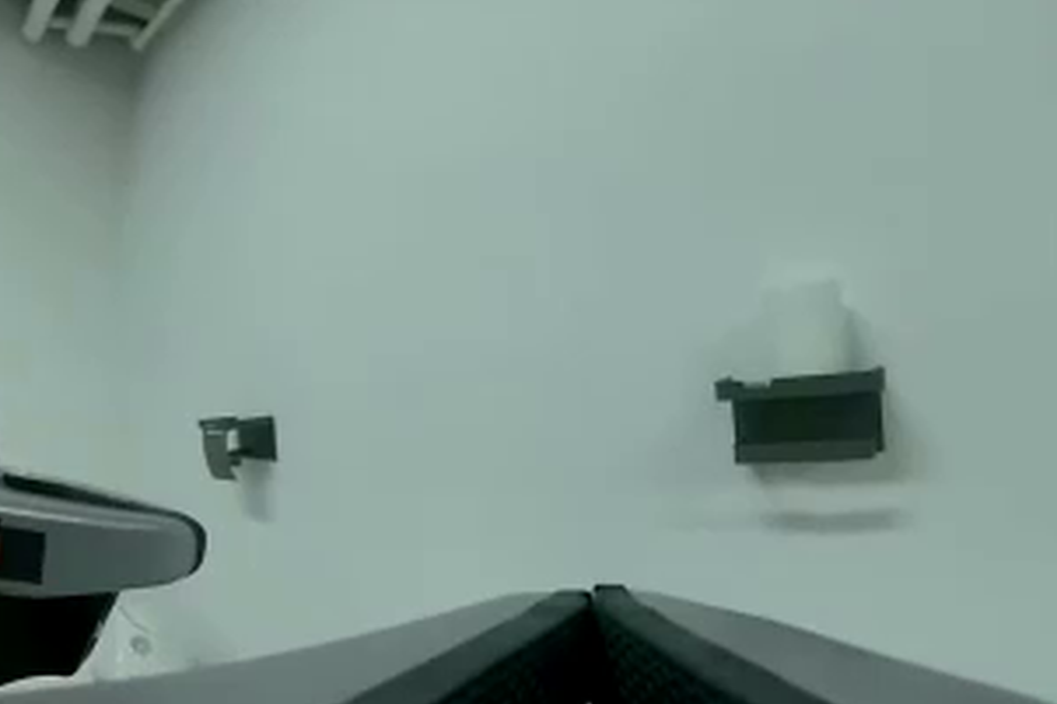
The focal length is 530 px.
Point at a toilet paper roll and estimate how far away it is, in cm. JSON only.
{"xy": [806, 316], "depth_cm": 49.4}
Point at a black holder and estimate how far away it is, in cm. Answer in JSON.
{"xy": [796, 415], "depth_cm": 56.7}
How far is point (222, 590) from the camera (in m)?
1.119
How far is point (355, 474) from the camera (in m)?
0.879
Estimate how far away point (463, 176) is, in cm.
80.0
